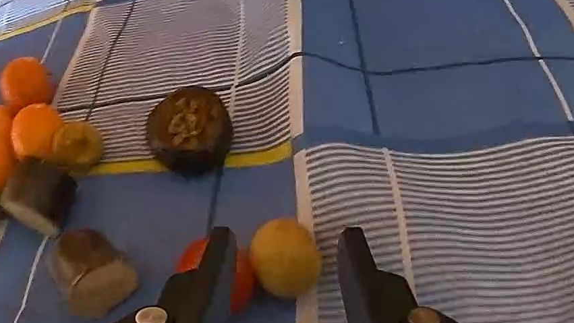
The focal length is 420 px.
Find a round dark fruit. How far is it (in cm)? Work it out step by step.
Pixel: (191, 130)
Edge pixels: (148, 145), (230, 118)
Size in pixels = √((230 - 148)² + (145 - 118)²) = 86 px
Physical size ≈ 4.0 cm
Depth = focal length × physical size / size in pixels = 420 × 4.0 / 86 = 19.5 cm
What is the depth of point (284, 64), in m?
0.202
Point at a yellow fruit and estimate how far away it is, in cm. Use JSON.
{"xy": [285, 258], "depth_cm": 13.3}
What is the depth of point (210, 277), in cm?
9.2
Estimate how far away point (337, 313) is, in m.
0.133
